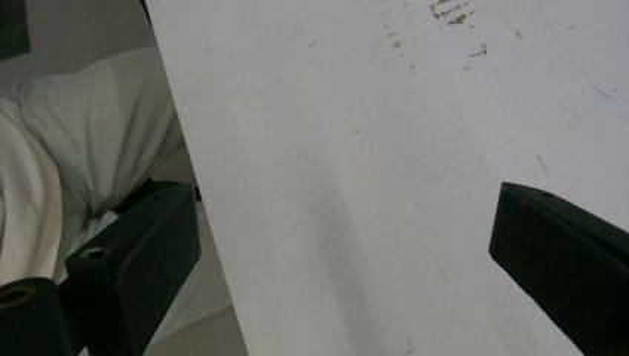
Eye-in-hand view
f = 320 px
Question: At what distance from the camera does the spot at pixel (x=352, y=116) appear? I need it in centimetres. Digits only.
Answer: 24.5

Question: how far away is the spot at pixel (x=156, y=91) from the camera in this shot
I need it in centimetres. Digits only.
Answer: 41.6

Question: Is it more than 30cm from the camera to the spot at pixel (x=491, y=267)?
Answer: No.

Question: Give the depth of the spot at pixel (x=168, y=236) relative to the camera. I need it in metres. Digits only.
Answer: 0.075

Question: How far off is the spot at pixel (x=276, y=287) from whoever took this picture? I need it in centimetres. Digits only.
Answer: 21.9

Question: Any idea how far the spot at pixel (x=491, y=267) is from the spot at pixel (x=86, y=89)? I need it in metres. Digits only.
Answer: 0.480

